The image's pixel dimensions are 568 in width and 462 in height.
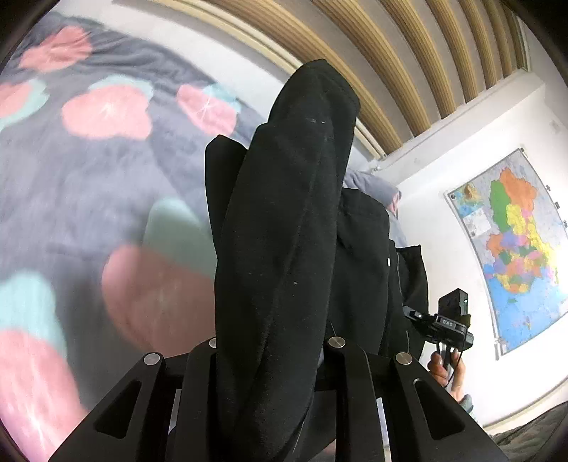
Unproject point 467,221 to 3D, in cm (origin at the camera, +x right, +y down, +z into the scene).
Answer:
(97.6, -10.7, 84.1)

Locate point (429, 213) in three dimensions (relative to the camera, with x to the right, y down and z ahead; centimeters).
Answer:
(81.8, -15.8, 100.9)

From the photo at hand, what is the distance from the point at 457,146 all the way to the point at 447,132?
0.308 ft

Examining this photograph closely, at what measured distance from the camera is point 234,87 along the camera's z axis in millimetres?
655

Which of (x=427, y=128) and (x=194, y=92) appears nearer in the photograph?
(x=194, y=92)

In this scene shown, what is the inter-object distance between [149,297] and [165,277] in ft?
0.144

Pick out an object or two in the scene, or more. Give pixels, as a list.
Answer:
- black garment [284,227]

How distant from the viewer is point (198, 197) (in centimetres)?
43.4

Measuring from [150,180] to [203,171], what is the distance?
143 mm

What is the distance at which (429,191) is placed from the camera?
3.334ft

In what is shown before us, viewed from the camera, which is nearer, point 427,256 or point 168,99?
point 168,99

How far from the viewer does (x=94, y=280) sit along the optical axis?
22.1 centimetres

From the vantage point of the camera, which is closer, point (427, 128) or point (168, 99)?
point (168, 99)

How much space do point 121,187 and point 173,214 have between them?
114mm

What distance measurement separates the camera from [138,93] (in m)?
0.393

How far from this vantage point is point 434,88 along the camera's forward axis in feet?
2.109

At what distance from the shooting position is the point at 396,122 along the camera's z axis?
0.848m

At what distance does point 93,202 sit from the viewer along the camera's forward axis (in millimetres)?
257
